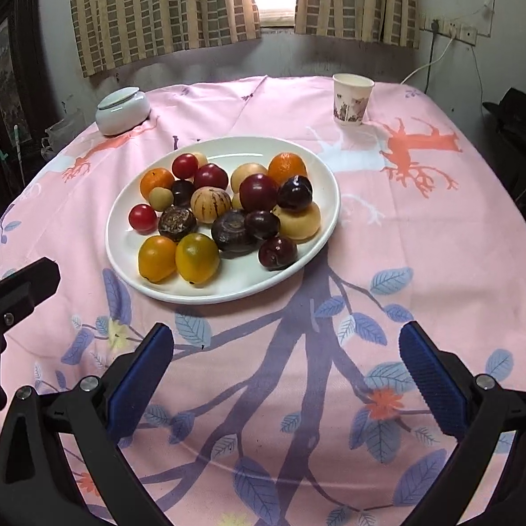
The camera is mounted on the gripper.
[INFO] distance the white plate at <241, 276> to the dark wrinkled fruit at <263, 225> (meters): 0.05
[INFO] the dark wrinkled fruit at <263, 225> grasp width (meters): 0.03
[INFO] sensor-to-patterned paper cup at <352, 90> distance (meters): 0.38
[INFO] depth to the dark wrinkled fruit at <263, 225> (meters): 0.23
